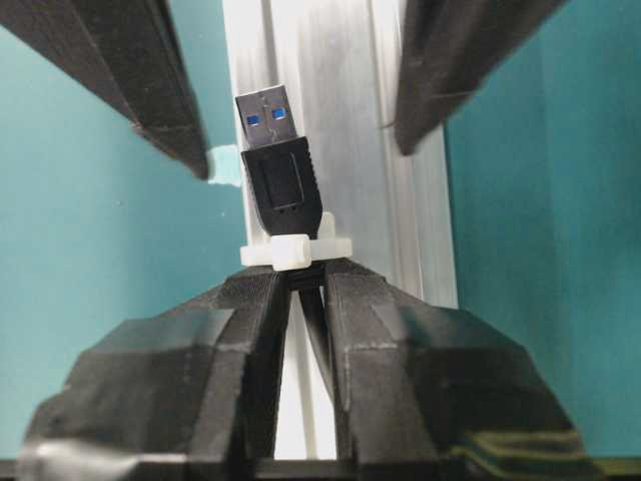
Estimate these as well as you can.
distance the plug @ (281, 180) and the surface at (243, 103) About 0.8 inches.
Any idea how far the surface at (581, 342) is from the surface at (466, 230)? About 2.2 inches.
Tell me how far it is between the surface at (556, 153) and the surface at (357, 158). About 2.9 inches.
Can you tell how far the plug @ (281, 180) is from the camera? About 6.1 inches.
